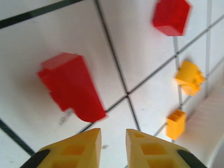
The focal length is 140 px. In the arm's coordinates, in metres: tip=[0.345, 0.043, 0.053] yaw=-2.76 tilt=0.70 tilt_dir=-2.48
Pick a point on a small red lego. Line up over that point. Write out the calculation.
Small red lego: pixel (171, 16)
Where the gripper would land: (84, 112)
Offset right in the image ≈ 0.083 m
Offset up in the image ≈ 0.086 m
Image right, in the arm's axes = (cos(yaw), sin(yaw)) = (cos(-2.76), sin(-2.76)) = (-0.928, -0.372)
Image up, in the arm's axes = (-sin(yaw), cos(yaw)) = (0.372, -0.928)
Move = offset right * image right + offset up * image up = 0.083 * (-0.928, -0.372) + 0.086 * (0.372, -0.928) = (-0.045, -0.111) m
Target = tip + move = (0.345, 0.043) + (-0.045, -0.111) = (0.300, -0.068) m
Length of the move = sqrt((-0.045)^2 + (-0.111)^2) = 0.120 m
Already lined up (within 0.02 m)? 0.120 >= 0.02, so no
